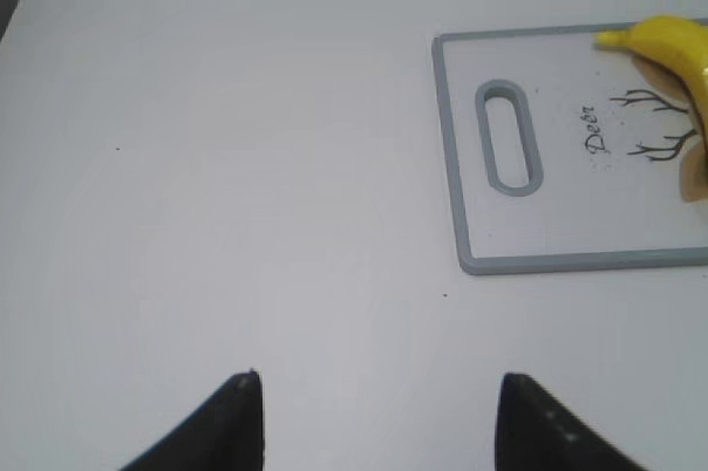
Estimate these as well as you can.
**Robot self-check: advance 80cm in gripper direction; still short of the banana at pixel <678, 43>?**
nope

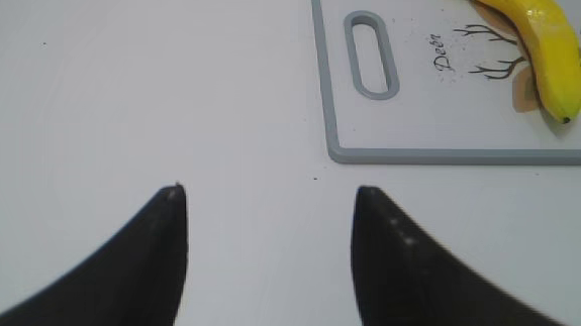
**Robot self-check: advance 55cm in gripper direction; still short of the banana at pixel <548, 36>?**
nope

